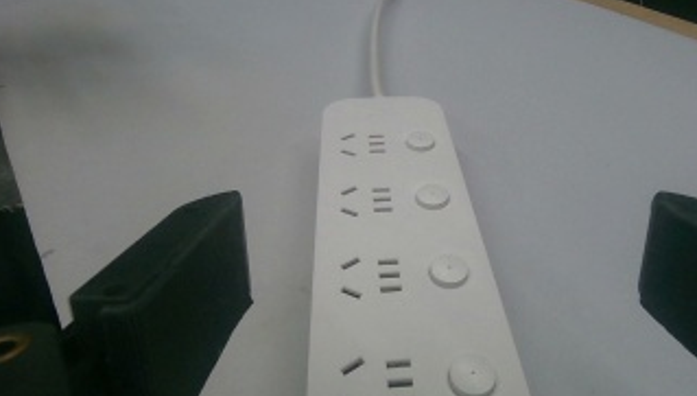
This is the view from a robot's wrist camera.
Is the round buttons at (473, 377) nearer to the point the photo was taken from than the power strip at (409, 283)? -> yes
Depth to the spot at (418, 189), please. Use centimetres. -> It's 21.0 cm away.
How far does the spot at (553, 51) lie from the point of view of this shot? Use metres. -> 0.381 m.
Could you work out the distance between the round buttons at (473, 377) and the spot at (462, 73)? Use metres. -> Looks like 0.267 m.
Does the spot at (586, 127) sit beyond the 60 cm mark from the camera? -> no
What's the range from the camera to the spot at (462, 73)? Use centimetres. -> Maybe 35.8 cm.
